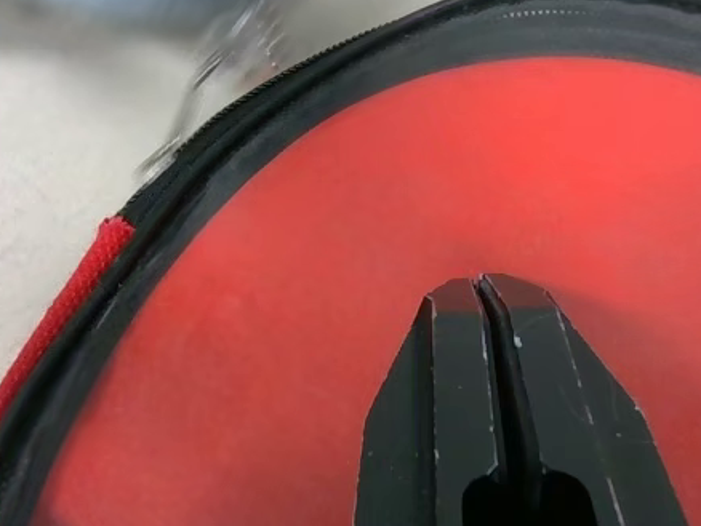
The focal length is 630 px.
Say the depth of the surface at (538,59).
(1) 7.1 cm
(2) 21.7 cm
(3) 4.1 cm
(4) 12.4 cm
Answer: (4) 12.4 cm
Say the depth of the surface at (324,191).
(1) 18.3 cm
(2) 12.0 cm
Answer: (2) 12.0 cm
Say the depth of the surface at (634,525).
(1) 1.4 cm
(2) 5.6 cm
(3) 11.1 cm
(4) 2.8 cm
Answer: (2) 5.6 cm
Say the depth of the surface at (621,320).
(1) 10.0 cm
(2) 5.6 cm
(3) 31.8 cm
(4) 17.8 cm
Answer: (1) 10.0 cm
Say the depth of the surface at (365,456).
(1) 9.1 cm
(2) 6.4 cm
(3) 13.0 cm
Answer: (2) 6.4 cm
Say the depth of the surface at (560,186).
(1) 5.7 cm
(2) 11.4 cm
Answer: (2) 11.4 cm
